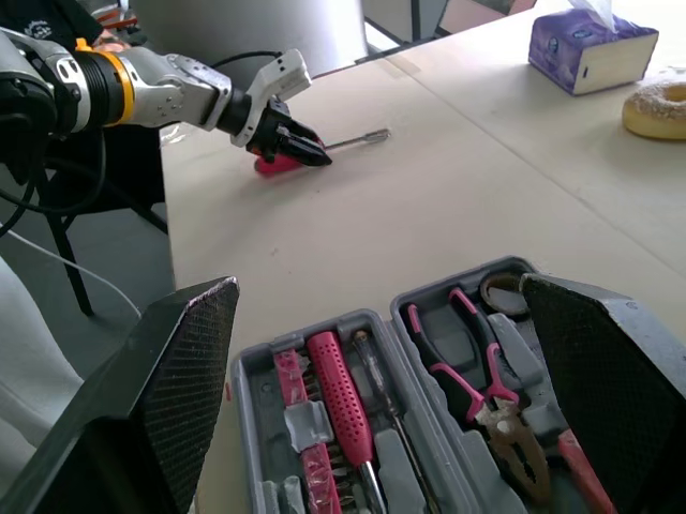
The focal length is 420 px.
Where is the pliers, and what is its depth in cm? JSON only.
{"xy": [516, 447], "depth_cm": 24.6}
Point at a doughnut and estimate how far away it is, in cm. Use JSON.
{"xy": [654, 112], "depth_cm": 42.7}
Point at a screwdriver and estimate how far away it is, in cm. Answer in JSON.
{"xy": [360, 339], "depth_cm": 31.7}
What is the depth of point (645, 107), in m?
0.43
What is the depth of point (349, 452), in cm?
26.1
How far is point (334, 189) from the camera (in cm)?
47.7
